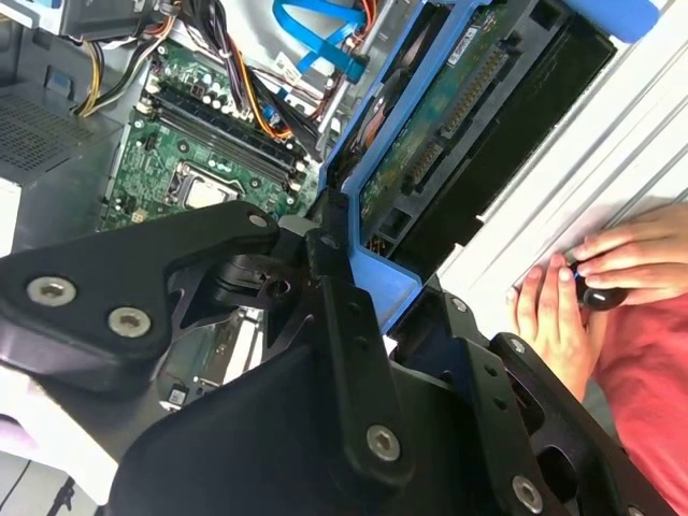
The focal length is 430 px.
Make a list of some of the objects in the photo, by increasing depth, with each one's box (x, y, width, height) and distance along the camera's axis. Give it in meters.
- green motherboard: [360, 5, 151, 230]; 0.112 m
- green motherboard: [101, 42, 216, 188]; 0.421 m

